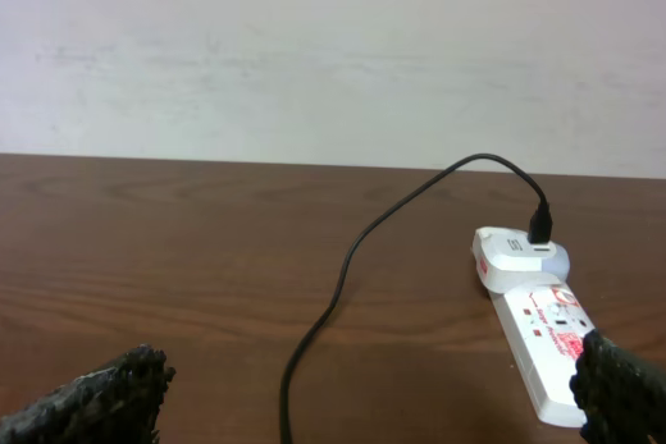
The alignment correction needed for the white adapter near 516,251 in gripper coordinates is 0.126 m right and 0.084 m down.
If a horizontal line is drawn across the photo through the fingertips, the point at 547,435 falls below it.
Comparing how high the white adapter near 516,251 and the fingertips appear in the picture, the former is higher.
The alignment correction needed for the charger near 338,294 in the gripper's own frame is 0.019 m left and 0.133 m down.
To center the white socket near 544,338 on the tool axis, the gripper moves 0.133 m right and 0.124 m down.
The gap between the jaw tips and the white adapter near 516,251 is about 0.272 m.
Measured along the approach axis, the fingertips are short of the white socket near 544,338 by 0.166 m.
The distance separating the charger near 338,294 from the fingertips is 0.272 m.
